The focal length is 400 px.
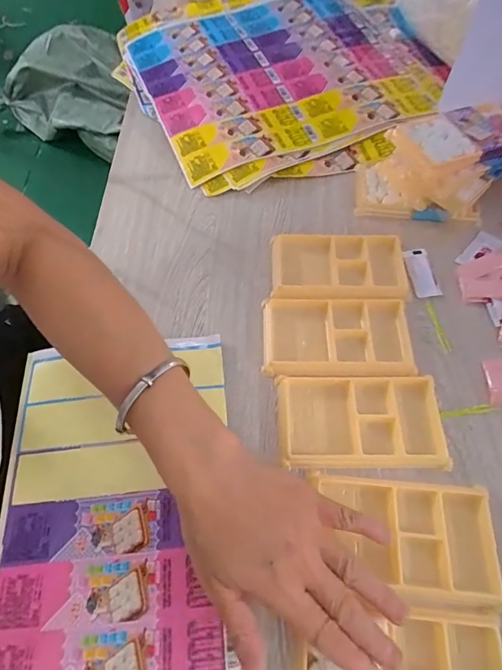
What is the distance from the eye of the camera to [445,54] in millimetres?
651

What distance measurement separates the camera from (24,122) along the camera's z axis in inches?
62.67

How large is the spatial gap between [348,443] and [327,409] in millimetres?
33

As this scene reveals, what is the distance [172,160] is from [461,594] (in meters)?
0.513

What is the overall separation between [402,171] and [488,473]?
12.89 inches

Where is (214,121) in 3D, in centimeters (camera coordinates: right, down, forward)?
(-4.7, -27.1, 51.0)

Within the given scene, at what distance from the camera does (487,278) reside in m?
0.412

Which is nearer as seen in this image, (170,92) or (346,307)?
(346,307)

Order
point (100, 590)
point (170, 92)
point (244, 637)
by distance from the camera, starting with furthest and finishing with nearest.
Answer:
point (170, 92) > point (100, 590) > point (244, 637)

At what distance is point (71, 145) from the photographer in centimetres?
158.9

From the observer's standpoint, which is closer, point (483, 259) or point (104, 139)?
point (483, 259)

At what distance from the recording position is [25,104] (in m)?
1.562

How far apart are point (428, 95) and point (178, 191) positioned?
1.231 ft

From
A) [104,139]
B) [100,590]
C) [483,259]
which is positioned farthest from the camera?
[104,139]

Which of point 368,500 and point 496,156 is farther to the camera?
point 496,156

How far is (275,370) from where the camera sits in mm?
357

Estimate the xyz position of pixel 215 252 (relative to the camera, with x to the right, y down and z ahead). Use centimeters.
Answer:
(-3.8, -8.8, 42.8)

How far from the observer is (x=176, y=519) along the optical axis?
0.957ft

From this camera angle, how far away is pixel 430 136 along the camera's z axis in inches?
17.34

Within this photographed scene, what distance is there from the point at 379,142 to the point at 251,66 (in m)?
0.222

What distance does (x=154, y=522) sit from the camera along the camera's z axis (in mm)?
293

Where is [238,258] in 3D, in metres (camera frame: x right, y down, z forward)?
(-0.013, -0.081, 0.425)

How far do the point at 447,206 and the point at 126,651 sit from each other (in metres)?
0.488
